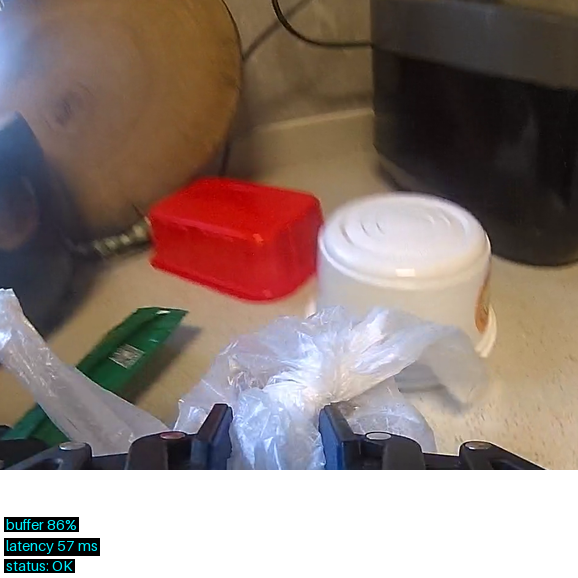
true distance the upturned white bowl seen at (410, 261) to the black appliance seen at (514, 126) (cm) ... 16.7
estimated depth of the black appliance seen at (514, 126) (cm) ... 32.8
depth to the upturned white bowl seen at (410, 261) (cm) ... 25.7
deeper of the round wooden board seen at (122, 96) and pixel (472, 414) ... round wooden board seen at (122, 96)
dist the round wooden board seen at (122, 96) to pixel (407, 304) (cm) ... 35.3
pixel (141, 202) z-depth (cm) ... 45.9
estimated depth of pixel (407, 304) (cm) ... 25.7
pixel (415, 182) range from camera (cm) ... 45.1
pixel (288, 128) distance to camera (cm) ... 61.3
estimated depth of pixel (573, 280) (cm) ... 34.6
